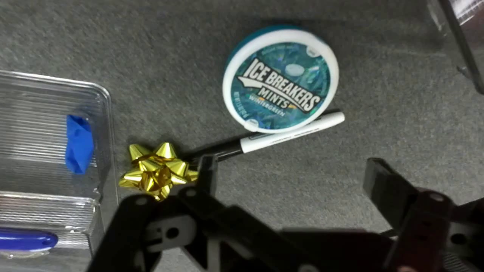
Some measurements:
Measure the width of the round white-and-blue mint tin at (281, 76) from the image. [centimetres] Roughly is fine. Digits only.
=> 8
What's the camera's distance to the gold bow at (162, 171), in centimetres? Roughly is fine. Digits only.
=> 23
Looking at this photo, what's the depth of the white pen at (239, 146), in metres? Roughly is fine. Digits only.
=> 0.24
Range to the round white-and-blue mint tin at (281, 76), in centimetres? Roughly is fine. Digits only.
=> 18
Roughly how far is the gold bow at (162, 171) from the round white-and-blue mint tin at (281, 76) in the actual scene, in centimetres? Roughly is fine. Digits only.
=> 12
